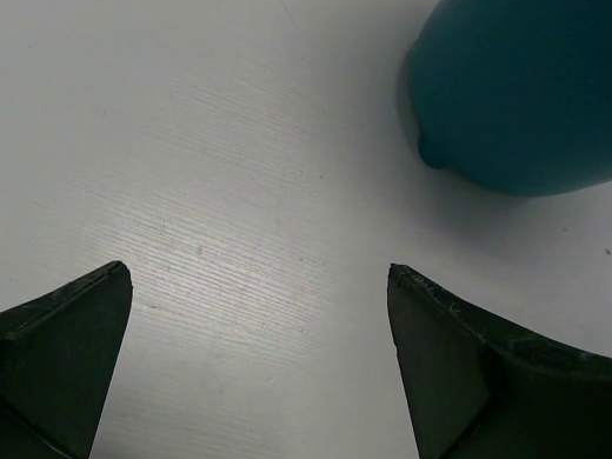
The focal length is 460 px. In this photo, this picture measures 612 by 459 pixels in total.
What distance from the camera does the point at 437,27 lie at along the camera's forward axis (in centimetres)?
37.0

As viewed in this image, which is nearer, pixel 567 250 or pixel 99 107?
pixel 99 107

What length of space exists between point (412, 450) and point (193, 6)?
1.306 feet

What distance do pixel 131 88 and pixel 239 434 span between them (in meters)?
0.267

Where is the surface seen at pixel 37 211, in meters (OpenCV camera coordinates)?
(-0.185, -0.012, 0.303)

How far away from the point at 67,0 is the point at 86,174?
14.5cm

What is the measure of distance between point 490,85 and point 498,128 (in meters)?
0.033

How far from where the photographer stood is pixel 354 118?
0.410 meters

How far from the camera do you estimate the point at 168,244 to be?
329 millimetres

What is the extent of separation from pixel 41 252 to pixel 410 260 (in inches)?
11.11

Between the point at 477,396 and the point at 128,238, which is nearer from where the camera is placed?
the point at 477,396

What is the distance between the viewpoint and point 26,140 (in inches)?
12.25

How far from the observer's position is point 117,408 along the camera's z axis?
293 mm

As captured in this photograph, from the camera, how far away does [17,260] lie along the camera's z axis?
0.292 m

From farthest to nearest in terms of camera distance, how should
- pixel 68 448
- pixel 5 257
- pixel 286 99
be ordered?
pixel 286 99
pixel 5 257
pixel 68 448

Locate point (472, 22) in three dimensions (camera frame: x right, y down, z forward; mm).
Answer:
(115, -143, 323)

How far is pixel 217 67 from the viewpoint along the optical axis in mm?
375

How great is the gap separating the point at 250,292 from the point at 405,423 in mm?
156

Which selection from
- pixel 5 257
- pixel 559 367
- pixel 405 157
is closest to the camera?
pixel 559 367

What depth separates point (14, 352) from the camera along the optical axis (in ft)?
0.267

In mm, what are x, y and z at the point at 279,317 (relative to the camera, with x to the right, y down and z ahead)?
(-20, 65, 345)

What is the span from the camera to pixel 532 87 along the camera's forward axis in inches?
11.78

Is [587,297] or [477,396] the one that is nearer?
[477,396]
